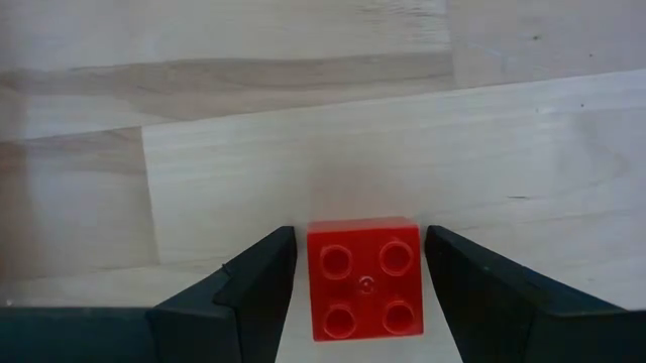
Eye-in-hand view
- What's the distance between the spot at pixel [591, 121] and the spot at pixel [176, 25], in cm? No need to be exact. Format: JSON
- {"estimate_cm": 14}
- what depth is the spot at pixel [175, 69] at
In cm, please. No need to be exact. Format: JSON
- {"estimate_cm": 11}
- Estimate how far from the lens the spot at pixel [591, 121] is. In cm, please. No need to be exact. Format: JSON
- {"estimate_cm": 11}
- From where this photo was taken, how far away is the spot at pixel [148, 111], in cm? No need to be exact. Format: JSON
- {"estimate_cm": 11}
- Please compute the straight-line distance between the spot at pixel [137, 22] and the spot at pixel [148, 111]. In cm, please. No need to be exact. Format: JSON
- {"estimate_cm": 3}
